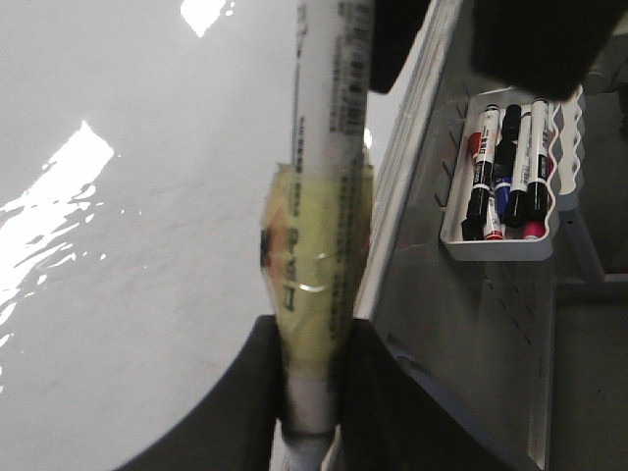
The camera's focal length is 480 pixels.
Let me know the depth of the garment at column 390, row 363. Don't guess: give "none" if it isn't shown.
none

